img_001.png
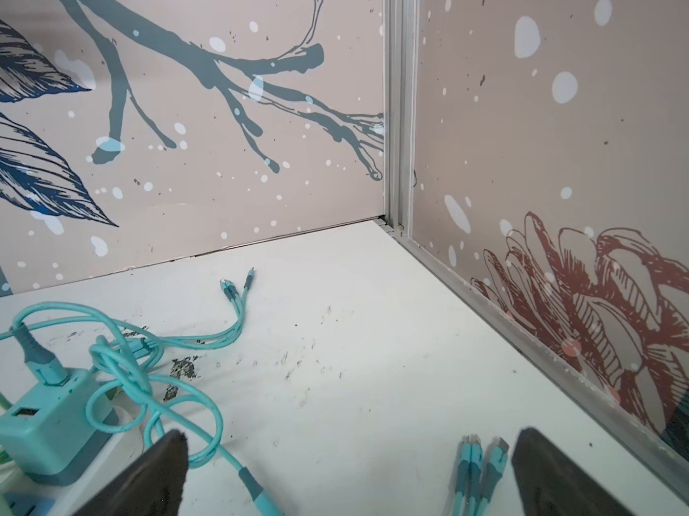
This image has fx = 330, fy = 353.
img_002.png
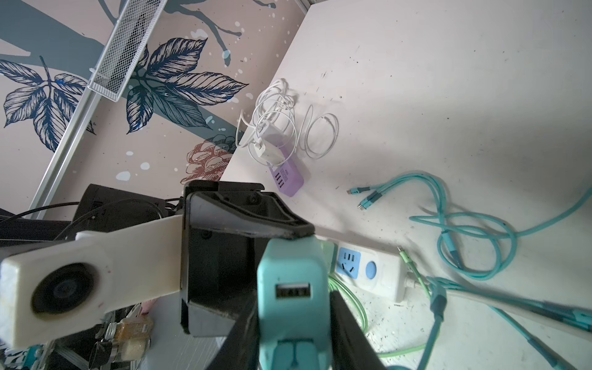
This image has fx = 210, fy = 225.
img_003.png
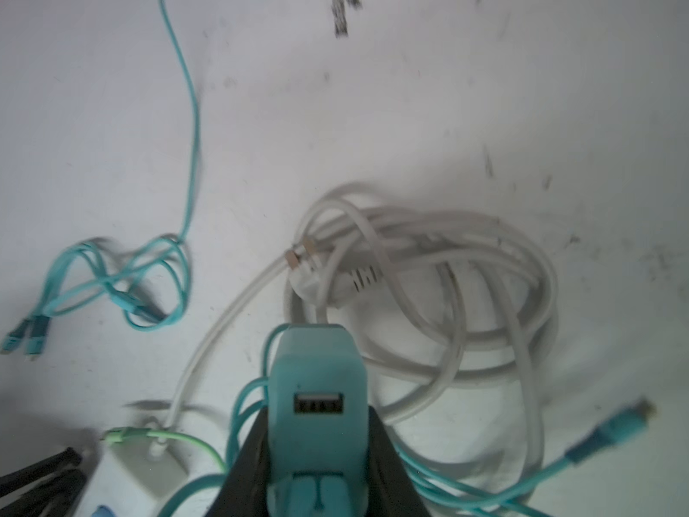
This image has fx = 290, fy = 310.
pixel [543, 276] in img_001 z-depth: 0.34 m
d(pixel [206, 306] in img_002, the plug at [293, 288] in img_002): 0.08 m
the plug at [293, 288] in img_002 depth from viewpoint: 0.07 m
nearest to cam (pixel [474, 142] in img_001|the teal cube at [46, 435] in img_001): The teal cube at [46, 435] in img_001
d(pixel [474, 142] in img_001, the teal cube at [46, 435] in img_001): 0.43 m
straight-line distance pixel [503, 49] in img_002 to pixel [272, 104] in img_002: 0.49 m
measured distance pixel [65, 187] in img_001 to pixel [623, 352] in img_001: 0.64 m
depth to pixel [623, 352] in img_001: 0.28 m
